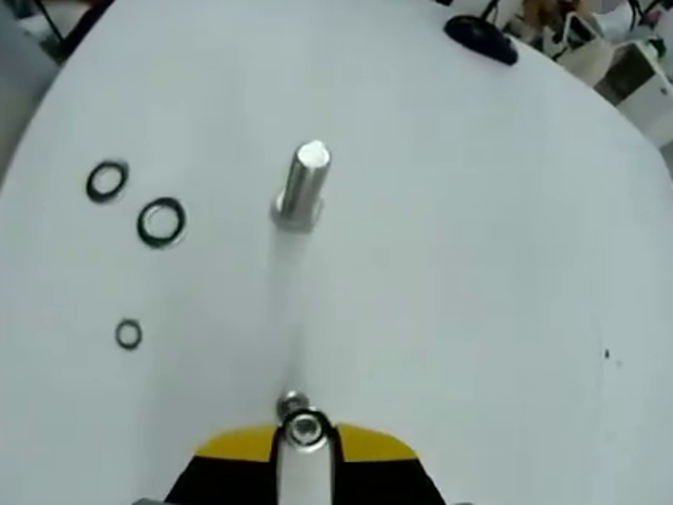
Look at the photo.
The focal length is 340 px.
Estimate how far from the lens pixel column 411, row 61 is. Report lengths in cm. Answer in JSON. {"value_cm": 30.6}
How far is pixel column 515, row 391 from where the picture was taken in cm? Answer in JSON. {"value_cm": 21.8}
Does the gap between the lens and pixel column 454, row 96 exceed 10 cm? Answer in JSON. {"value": true}
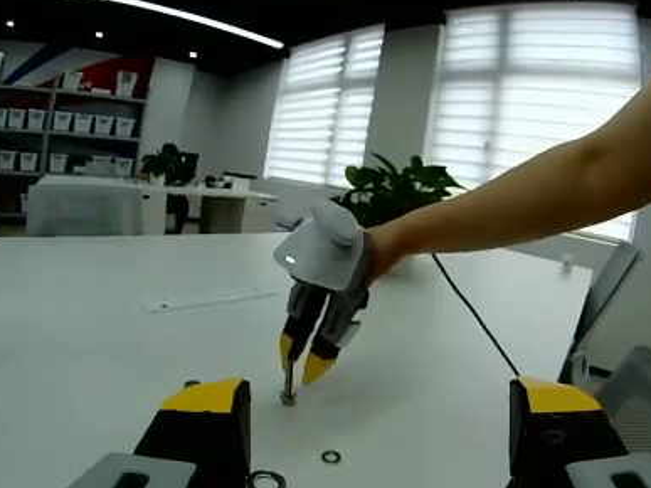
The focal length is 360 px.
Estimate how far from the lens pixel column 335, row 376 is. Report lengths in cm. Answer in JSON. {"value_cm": 46.3}
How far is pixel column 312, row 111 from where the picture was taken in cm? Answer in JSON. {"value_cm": 392.6}
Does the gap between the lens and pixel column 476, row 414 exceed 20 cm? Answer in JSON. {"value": true}
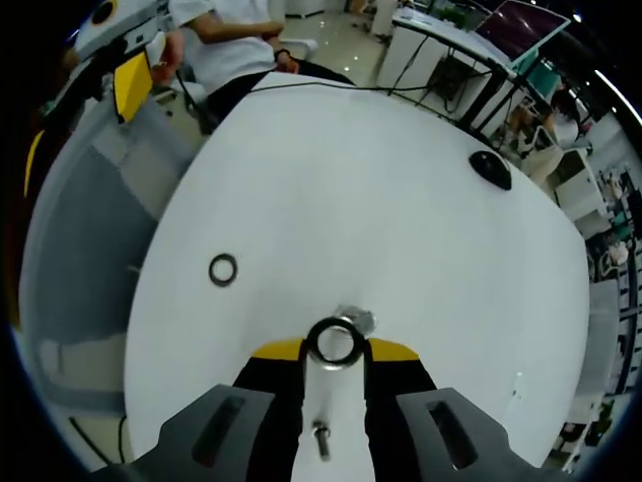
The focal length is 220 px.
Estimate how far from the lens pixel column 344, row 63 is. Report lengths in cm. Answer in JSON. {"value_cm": 160.1}
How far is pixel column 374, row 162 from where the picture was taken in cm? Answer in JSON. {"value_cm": 27.0}
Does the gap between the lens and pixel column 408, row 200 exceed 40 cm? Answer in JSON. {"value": false}
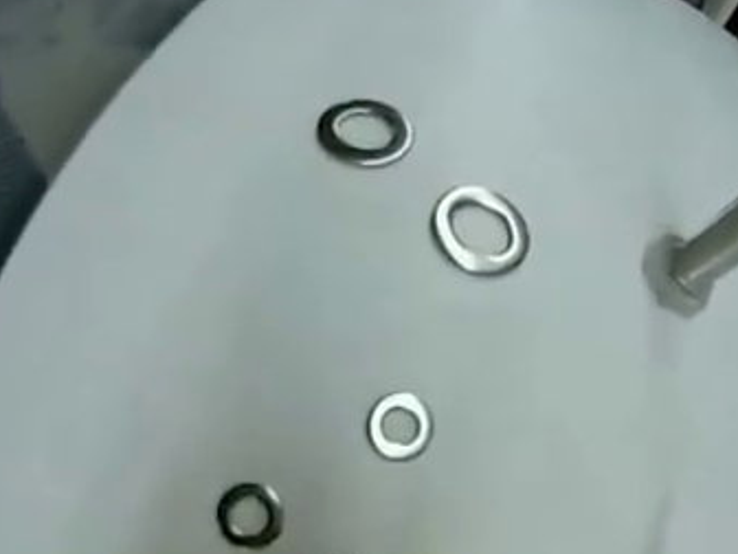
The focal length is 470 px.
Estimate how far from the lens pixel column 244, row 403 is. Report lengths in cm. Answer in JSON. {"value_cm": 12.6}
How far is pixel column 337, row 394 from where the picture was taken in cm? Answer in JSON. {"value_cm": 13.0}
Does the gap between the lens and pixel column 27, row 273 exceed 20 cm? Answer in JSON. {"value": false}
